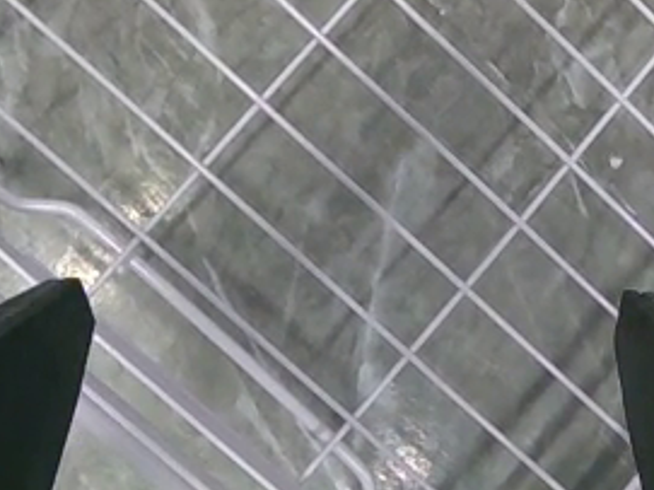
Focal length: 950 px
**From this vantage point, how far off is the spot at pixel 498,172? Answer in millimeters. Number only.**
338

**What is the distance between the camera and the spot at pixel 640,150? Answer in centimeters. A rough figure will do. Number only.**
34

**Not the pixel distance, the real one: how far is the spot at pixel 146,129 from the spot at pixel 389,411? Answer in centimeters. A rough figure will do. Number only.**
13

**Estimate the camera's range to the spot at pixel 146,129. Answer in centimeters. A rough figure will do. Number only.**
33

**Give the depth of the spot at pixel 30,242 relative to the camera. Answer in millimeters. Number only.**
325

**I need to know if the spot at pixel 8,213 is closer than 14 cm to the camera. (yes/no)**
no

